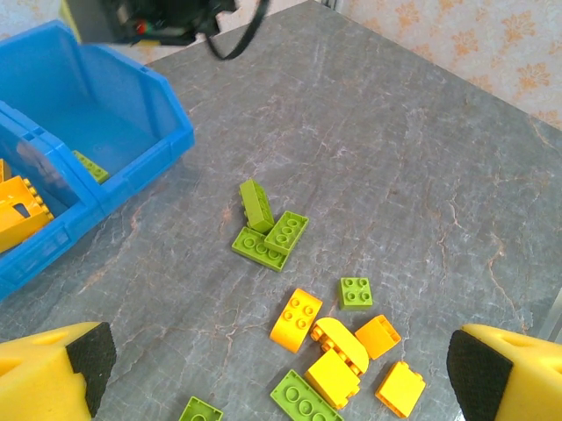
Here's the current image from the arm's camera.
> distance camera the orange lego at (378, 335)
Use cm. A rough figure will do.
Roughly 34 cm.
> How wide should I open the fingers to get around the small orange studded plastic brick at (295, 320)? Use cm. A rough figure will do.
Roughly 3 cm.
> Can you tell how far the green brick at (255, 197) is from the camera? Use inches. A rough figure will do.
Roughly 16 in.
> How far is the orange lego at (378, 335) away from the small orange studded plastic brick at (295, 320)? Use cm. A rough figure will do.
Roughly 8 cm.
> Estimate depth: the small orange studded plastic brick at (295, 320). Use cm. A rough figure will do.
Roughly 35 cm.
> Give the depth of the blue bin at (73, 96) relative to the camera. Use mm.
Roughly 524 mm.
